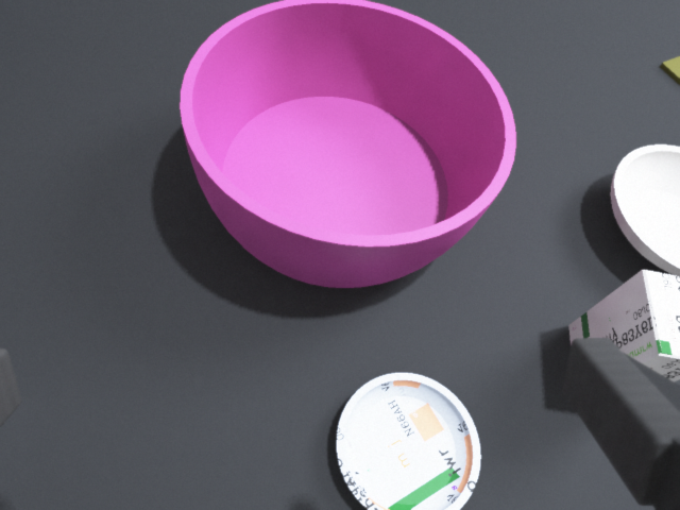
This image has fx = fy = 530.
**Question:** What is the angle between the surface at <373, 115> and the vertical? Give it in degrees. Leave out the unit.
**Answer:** 90

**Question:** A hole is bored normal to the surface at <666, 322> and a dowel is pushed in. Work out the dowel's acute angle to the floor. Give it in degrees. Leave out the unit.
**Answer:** 90

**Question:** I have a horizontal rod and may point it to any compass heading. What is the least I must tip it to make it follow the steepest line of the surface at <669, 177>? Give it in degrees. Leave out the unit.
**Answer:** 41

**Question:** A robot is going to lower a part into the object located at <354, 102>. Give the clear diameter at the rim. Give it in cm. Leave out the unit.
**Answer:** 13

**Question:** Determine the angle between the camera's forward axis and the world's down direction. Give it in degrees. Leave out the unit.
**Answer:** 31

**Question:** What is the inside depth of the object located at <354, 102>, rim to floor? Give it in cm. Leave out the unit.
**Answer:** 5

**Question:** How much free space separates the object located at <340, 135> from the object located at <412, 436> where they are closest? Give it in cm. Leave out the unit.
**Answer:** 4

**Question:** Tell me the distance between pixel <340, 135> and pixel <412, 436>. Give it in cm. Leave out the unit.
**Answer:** 15

